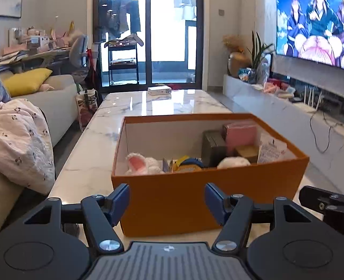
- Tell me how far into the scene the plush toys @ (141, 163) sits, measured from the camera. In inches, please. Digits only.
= 11.6
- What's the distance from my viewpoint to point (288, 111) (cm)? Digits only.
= 138.1
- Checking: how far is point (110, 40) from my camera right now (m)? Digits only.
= 2.452
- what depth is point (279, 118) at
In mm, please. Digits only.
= 1531
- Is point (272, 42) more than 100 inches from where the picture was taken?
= No
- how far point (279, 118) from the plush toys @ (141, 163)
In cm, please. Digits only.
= 158.9
